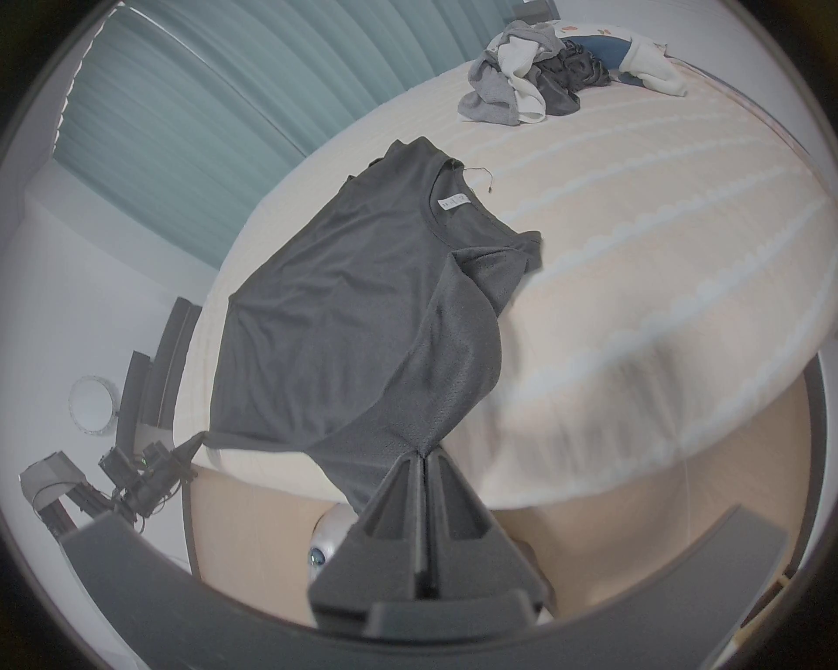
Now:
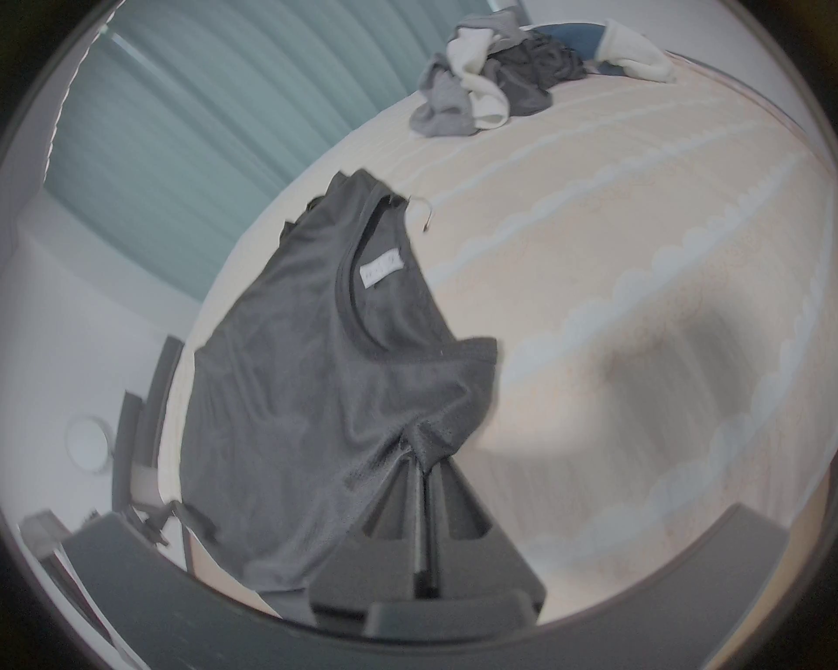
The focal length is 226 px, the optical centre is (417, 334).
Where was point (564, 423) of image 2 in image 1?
[589, 290]
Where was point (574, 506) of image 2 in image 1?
[601, 332]
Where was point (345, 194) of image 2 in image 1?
[406, 157]
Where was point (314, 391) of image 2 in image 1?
[410, 292]
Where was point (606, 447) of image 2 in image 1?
[614, 302]
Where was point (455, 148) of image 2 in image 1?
[503, 134]
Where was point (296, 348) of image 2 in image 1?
[383, 268]
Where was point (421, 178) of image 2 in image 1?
[478, 155]
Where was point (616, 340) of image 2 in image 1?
[614, 254]
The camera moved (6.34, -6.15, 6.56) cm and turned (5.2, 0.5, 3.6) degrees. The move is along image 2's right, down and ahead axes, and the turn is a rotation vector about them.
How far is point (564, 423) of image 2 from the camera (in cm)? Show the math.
Match in image 1: (589, 290)
Lens distortion: too large to triangulate
Depth ≈ 7.6 cm
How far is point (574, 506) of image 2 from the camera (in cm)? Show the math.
Match in image 1: (601, 332)
Lens distortion: too large to triangulate
Depth ≈ 6.0 cm
